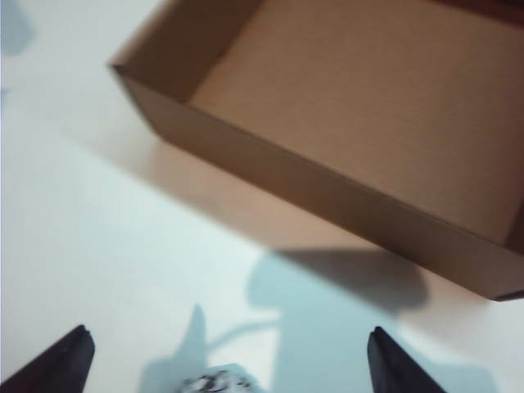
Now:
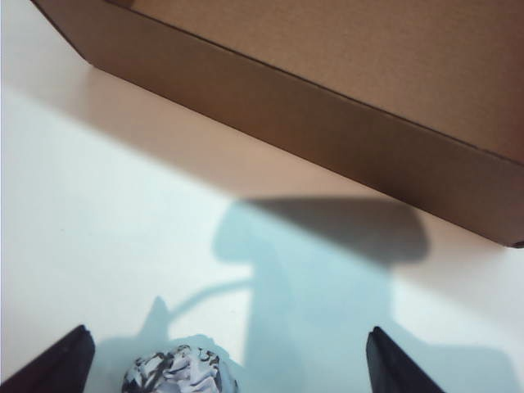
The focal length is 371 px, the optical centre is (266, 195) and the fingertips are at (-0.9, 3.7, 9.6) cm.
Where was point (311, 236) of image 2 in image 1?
[329, 284]
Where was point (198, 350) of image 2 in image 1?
[234, 375]
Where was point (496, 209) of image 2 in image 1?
[475, 269]
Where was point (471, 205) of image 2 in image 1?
[457, 265]
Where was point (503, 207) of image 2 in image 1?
[480, 268]
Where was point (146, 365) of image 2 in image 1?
[194, 385]
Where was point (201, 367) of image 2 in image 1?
[237, 389]
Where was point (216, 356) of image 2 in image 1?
[249, 381]
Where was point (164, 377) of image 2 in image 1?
out of view
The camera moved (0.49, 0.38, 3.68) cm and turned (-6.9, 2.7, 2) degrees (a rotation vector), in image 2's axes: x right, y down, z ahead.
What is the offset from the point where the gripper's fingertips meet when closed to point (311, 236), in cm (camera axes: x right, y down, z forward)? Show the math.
In image 1: (329, 284)
Lens distortion: small
With the camera's turn undone = (329, 284) rotated by (6.9, -2.7, -2) degrees = (312, 236)
Disparity in x = 312 - 311 = 1 px, too small to triangulate
Depth ≈ 15.1 cm
Right of the camera = (x - centre x) · depth / focal length = (311 - 266) · 15.1 / 371 = 1.8 cm
Down from the camera = (y - centre y) · depth / focal length = (236 - 195) · 15.1 / 371 = 1.7 cm
Offset = (right, down, depth) - fingertips = (1.8, 1.7, 15.1) - (-0.9, 3.7, 9.6) = (2.7, -2.0, 5.5) cm
Between the fingers? no
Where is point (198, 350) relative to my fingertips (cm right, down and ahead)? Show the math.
In image 1: (234, 375)
Lens distortion: small
With the camera's turn undone = (234, 375) rotated by (6.9, -2.7, -2) degrees = (224, 325)
Disparity in x = 224 - 198 = 26 px
Pixels from centre = 224 - 266 = -42 px
Depth = (focal length · move right - pixels from centre · move ahead) / disparity = (371 · 0.49 - (-42) · 3.68) / 26 = (181.79 - (-154.56)) / 26 = 336.35 / 26 = 12.9 cm
Right of the camera = (x - centre x) · depth / focal length = (198 - 266) · 12.9 / 371 = -2.4 cm
Down from the camera = (y - centre y) · depth / focal length = (350 - 195) · 12.9 / 371 = 5.4 cm
Offset = (right, down, depth) - fingertips = (-2.4, 5.4, 12.9) - (-0.9, 3.7, 9.6) = (-1.5, 1.7, 3.3) cm
Between the fingers? no
